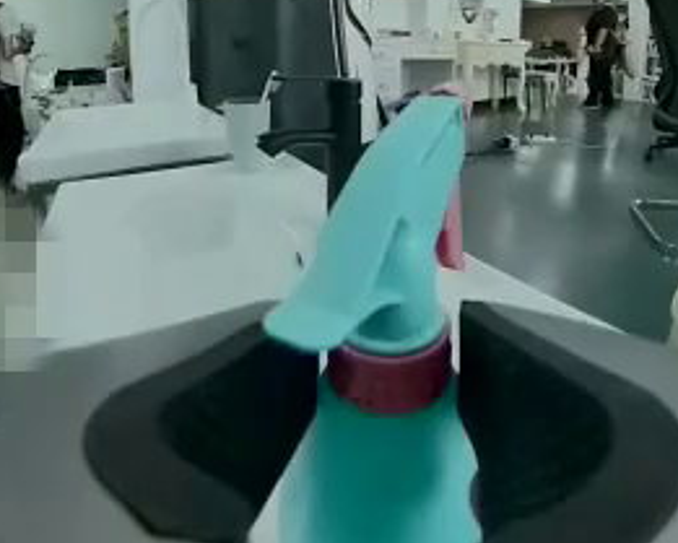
How far does the spot at pixel (x=531, y=266) sit from the spot at pixel (x=515, y=248)?
(A) 0.2 feet (B) 0.4 feet
Answer:
B
Can you tell how far the spot at pixel (x=484, y=141) is from the camera?
(A) 8.2 feet (B) 13.0 feet
Answer:
A
Which has the larger depth value, the spot at pixel (x=531, y=266) or the spot at pixel (x=372, y=120)?
(A) the spot at pixel (x=372, y=120) (B) the spot at pixel (x=531, y=266)
Answer:
A
Would the spot at pixel (x=515, y=248) be farther from the viewpoint than the spot at pixel (x=349, y=172)?
(A) Yes (B) No
Answer:
A
How far back from the lens is the spot at pixel (x=193, y=268)?
(A) 1.4 feet (B) 0.7 feet
Answer:
A
quick q: the spot at pixel (x=567, y=188) under 9 feet from the cam?
(A) Yes (B) No
Answer:
A
